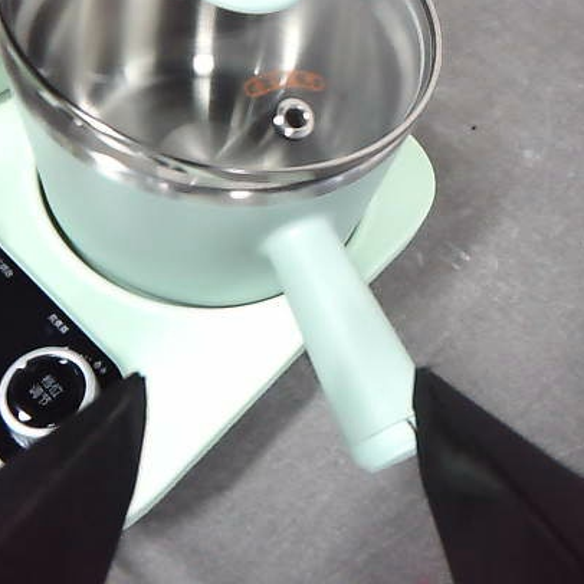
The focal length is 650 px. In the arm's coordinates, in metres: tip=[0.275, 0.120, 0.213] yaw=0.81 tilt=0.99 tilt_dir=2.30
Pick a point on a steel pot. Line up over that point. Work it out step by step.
Steel pot: at (215, 144)
Spot straight below the gripper: (224, 563)
Error right in the picture ≈ -0.018 m
Error up in the picture ≈ 0.147 m
Picture right, in the arm's axes = (cos(yaw), sin(yaw)) = (cos(0.81), sin(0.81)) = (0.689, 0.724)
Picture up, in the arm's axes = (-sin(yaw), cos(yaw)) = (-0.724, 0.689)
Move = error right × picture right + error up × picture up = -0.018 × (0.689, 0.724) + 0.147 × (-0.724, 0.689) = (-0.119, 0.088) m
New position = tip + move = (0.275, 0.120) + (-0.119, 0.088) = (0.156, 0.208) m
Distance to move = √((-0.119)² + 0.088²) = 0.148 m
Lined up already (within 0.02 m)? 0.148 ≥ 0.02, so no
